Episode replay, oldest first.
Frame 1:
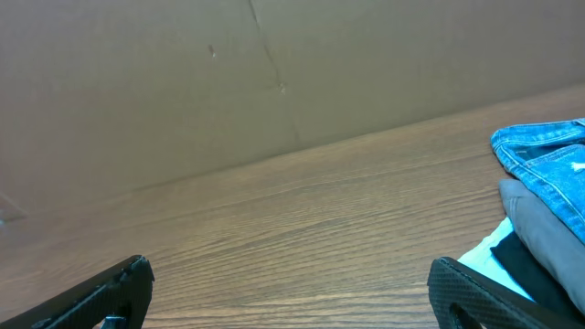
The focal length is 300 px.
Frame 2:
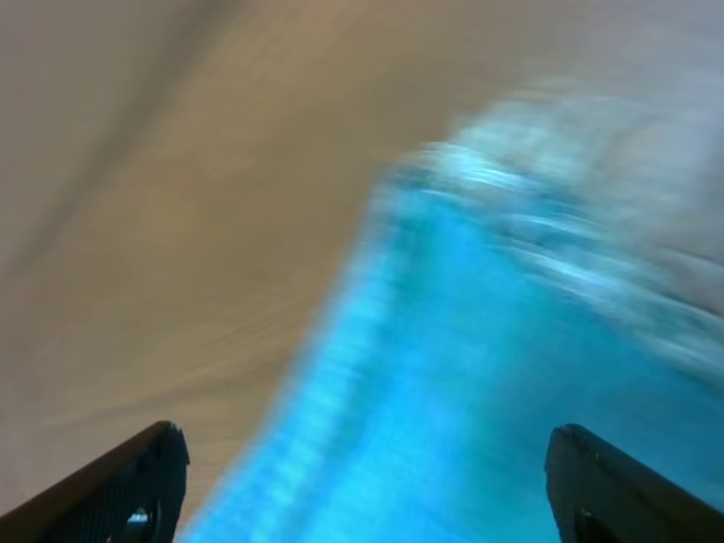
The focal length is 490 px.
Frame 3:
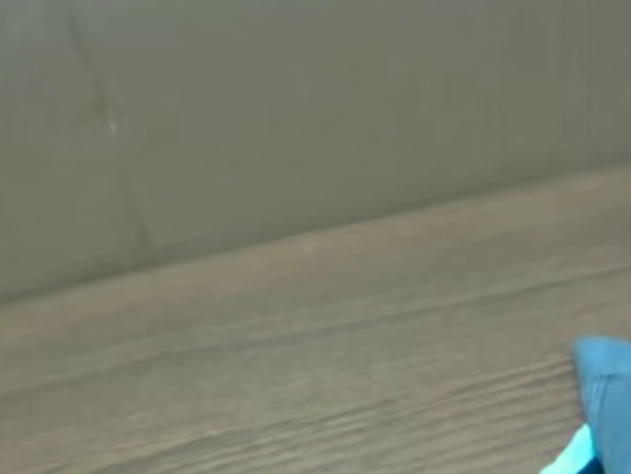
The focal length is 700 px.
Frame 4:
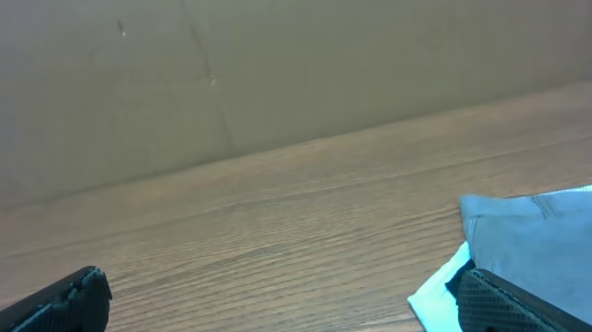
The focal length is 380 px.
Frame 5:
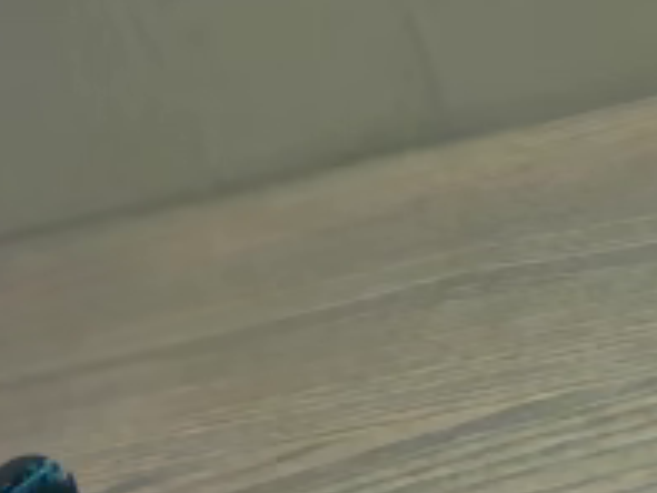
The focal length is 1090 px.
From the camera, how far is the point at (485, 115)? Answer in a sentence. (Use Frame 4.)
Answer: The distance from the camera to the point at (485, 115) is 58 cm.
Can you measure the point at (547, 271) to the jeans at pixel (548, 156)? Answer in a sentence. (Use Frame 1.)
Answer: As the crow flies, the point at (547, 271) to the jeans at pixel (548, 156) is 18 cm.
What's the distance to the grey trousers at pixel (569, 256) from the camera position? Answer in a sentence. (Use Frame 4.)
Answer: By my estimate, the grey trousers at pixel (569, 256) are 29 cm from the camera.
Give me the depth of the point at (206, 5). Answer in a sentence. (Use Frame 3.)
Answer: The distance from the camera to the point at (206, 5) is 55 cm.
